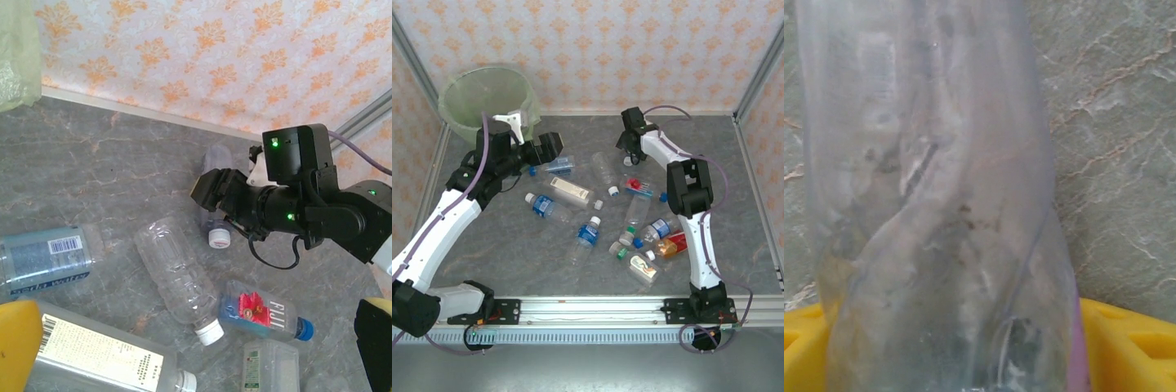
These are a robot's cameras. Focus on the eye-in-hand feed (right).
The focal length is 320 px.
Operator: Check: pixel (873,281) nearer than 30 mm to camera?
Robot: no
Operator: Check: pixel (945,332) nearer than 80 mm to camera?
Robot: yes
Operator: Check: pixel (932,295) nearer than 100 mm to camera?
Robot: yes
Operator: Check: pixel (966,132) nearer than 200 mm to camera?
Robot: yes
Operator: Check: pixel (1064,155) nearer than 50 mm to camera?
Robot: no
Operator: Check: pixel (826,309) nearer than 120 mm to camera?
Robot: yes
